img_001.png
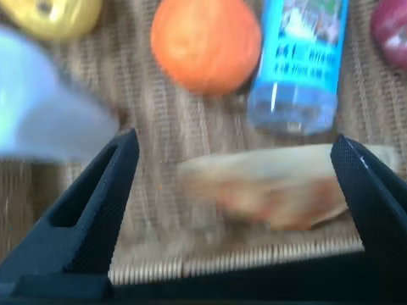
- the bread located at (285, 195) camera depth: 20 cm.
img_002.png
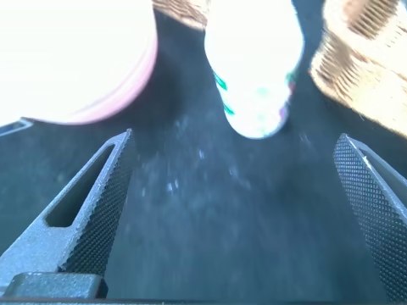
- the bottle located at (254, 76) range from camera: 14 cm.
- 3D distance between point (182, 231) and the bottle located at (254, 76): 14 cm.
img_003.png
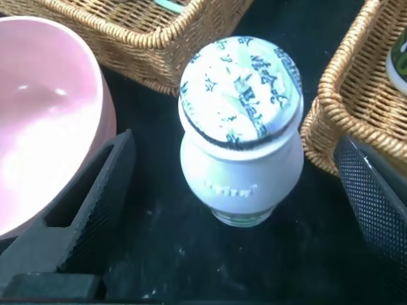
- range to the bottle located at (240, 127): 7 cm.
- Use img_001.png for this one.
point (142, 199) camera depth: 23 cm.
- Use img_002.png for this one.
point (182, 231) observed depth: 22 cm.
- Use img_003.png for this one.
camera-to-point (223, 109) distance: 7 cm.
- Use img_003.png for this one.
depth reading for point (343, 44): 15 cm.
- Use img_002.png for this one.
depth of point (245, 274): 20 cm.
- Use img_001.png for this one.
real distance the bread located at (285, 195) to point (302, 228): 3 cm.
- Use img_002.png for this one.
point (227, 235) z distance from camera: 21 cm.
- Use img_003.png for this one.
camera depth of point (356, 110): 21 cm.
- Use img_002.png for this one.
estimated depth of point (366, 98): 20 cm.
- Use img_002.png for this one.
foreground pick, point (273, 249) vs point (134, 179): Point (273, 249).
